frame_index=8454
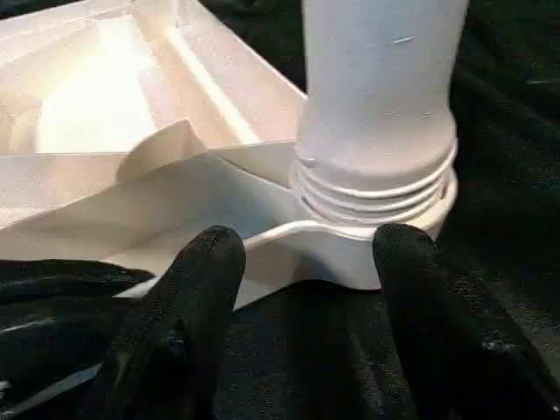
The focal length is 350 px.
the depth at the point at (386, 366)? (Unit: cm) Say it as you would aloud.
Twelve centimetres
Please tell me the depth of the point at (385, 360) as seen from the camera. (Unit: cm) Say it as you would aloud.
Twelve centimetres
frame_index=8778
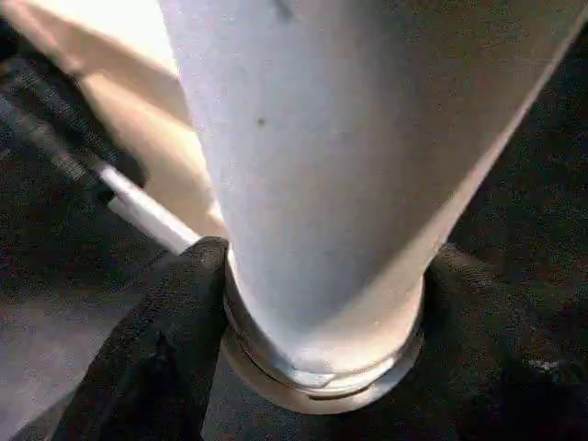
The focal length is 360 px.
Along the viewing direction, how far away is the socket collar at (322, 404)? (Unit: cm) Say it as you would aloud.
Nine centimetres
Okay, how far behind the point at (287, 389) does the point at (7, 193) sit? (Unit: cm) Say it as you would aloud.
Eight centimetres
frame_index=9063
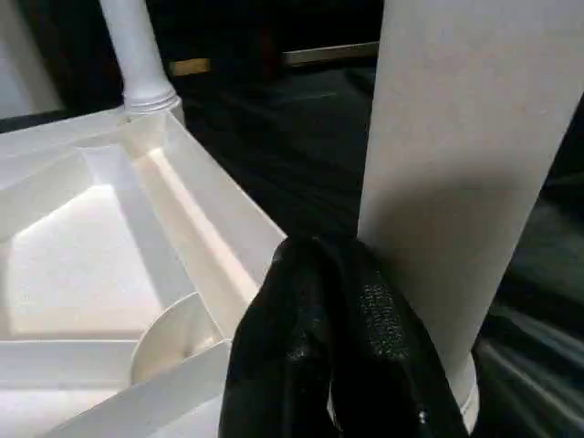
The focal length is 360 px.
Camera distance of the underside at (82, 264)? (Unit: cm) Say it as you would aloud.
Eighteen centimetres
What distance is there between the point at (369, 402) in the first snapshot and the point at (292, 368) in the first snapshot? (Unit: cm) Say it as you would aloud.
Three centimetres
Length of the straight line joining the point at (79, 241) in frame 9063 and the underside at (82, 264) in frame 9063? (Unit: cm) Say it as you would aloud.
Two centimetres
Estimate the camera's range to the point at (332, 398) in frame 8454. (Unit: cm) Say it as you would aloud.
Eleven centimetres
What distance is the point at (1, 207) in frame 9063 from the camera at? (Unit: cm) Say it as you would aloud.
Twenty centimetres
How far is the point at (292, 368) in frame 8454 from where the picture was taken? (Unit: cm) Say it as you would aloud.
Twelve centimetres
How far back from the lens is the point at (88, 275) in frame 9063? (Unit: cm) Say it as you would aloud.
Seventeen centimetres
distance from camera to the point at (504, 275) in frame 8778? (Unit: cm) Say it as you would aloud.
Fifteen centimetres
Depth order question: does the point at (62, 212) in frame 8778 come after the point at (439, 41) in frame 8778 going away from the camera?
Yes
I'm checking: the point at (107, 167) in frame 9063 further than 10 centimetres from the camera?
Yes
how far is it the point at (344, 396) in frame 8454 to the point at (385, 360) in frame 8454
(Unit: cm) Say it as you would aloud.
Two centimetres
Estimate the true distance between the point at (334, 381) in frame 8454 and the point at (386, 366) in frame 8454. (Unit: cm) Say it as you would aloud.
Two centimetres
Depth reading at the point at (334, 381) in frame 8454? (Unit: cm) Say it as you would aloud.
Twelve centimetres
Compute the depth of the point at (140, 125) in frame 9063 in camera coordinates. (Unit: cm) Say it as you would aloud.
Twenty-seven centimetres
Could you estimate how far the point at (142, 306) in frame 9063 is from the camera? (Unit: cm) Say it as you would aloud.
Fifteen centimetres
